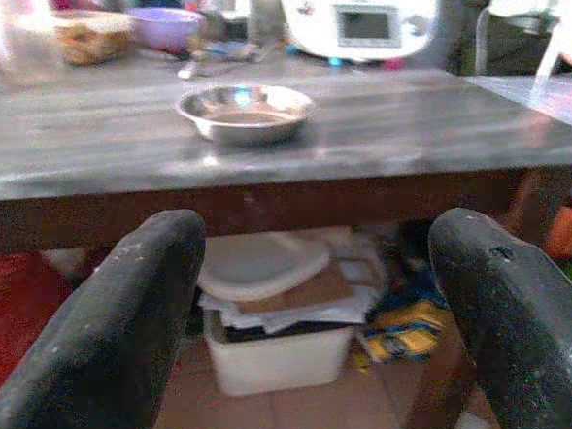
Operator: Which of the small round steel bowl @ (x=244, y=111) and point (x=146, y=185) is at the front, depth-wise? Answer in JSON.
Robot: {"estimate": "point (x=146, y=185)"}
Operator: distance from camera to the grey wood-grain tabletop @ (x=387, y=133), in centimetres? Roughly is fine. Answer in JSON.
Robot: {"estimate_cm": 41}
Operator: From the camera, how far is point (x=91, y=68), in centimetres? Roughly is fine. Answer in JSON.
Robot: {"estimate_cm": 60}
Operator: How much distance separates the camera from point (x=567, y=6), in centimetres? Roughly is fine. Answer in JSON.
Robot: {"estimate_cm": 65}
